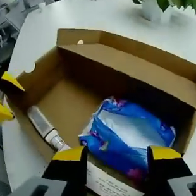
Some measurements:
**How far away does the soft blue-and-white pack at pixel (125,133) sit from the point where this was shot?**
165 mm

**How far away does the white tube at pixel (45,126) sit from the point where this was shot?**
222 mm

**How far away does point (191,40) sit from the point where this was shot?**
354 mm

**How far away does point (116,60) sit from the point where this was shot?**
233 mm

